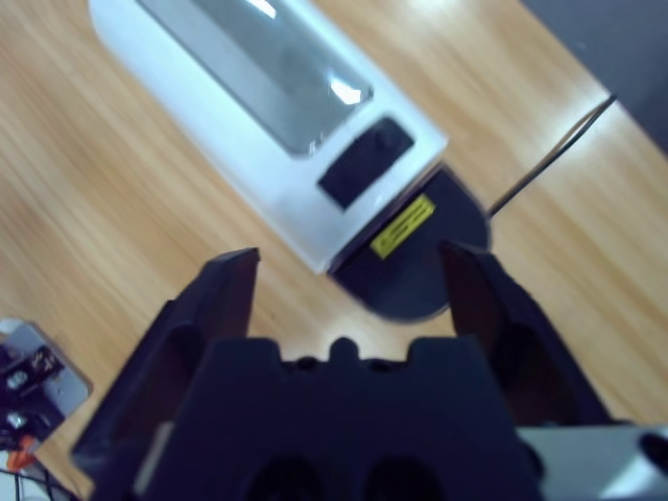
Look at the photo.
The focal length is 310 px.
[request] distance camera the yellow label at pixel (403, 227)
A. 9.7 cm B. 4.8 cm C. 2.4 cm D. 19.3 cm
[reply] D
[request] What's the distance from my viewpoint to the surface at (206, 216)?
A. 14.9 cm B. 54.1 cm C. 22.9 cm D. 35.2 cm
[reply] D
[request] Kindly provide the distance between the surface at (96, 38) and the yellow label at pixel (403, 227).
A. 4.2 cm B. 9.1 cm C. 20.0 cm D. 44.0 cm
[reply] D
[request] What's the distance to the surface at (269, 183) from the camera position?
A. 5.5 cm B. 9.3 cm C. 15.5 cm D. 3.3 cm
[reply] C
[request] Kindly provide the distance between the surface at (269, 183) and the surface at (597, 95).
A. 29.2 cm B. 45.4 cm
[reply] B
